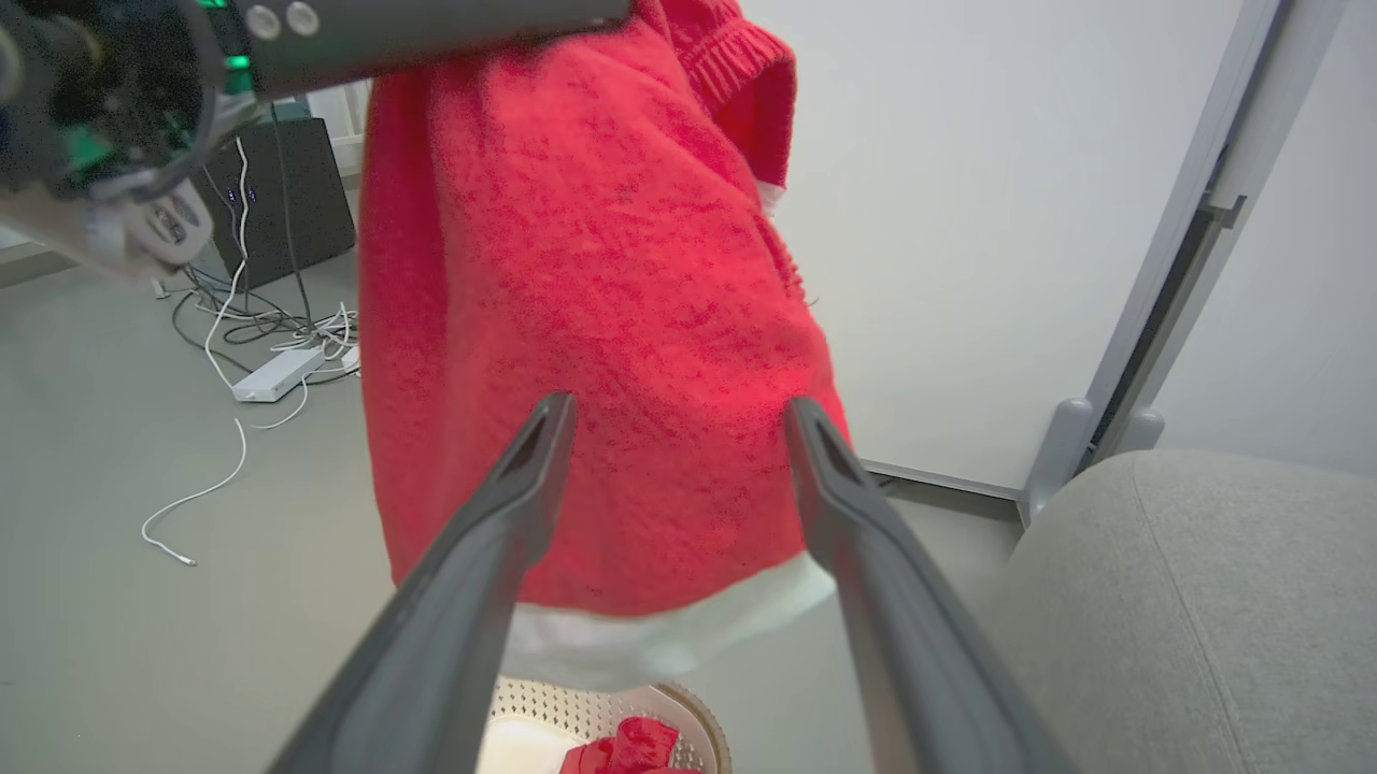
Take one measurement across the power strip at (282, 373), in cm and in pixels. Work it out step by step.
Real size ≈ 20.8 cm
Edges: (241, 402), (321, 348)
Size in the image = √((321 − 241)² + (402 − 348)²) = 97 px
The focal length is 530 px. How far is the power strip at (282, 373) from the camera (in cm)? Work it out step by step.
Distance = focal length × real size / size in the image = 530 × 20.8 / 97 = 113.6 cm
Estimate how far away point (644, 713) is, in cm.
44.9
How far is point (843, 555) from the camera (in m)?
0.076
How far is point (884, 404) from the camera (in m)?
0.749
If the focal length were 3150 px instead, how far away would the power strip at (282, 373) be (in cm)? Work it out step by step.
Distance = focal length × real size / size in the image = 3150 × 20.8 / 97 = 675.5 cm
